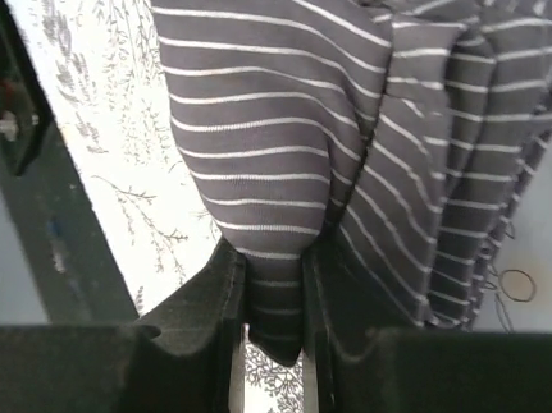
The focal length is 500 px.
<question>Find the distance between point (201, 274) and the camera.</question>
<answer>105 mm</answer>
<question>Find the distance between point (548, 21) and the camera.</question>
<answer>94 mm</answer>
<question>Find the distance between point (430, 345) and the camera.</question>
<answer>34 mm</answer>
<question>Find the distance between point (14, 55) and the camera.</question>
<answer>310 mm</answer>
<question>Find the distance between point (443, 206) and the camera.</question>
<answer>110 mm</answer>
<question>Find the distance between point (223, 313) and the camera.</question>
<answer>85 mm</answer>
